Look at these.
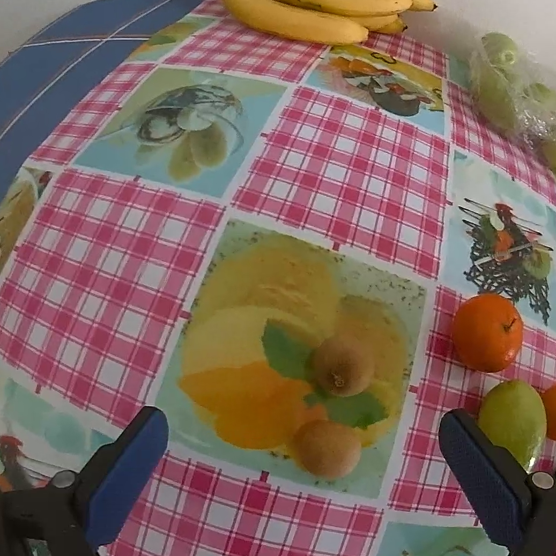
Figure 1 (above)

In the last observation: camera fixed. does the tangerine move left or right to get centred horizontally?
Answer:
Left
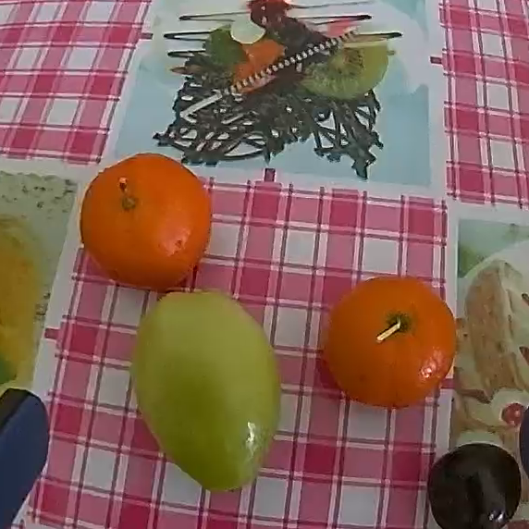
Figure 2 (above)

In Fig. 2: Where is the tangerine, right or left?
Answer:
Left
